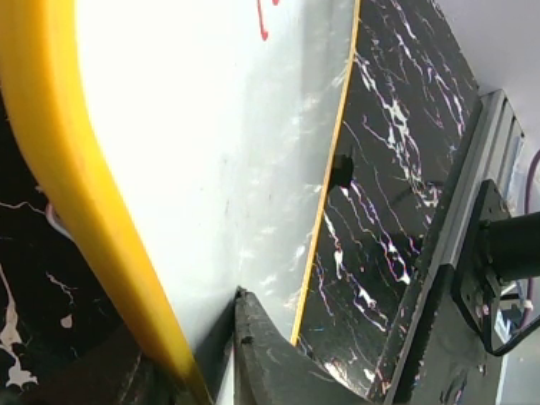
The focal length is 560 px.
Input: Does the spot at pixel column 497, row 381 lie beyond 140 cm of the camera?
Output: No.
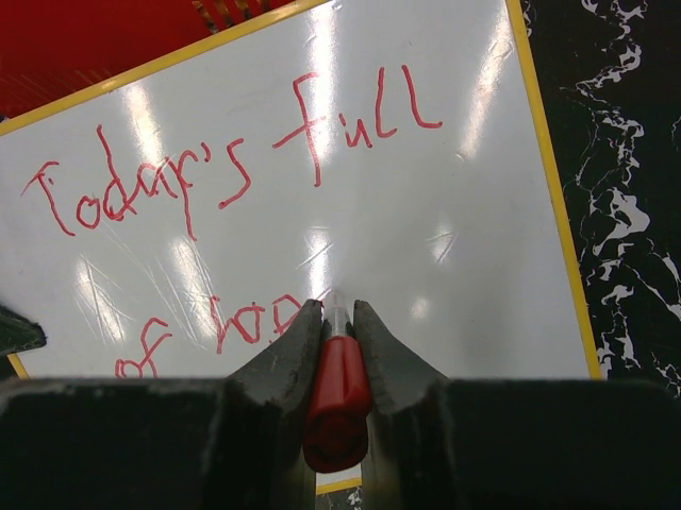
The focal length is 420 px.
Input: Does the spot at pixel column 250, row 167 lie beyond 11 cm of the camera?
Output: Yes.
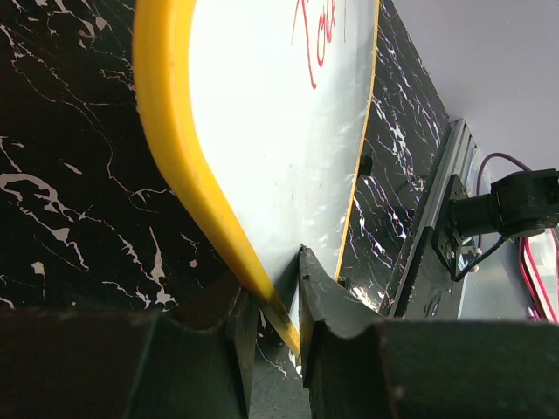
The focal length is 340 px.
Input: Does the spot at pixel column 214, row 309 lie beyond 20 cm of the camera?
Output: No.
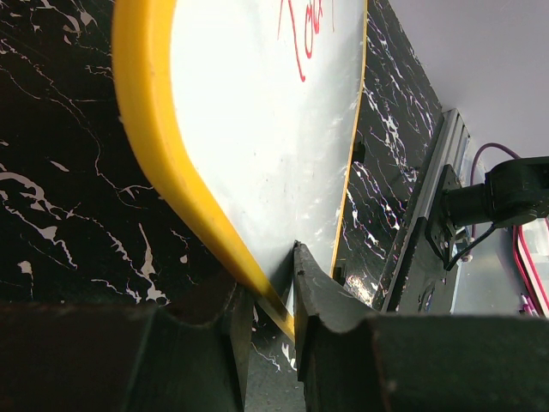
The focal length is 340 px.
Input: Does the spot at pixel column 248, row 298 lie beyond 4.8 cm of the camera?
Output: Yes.
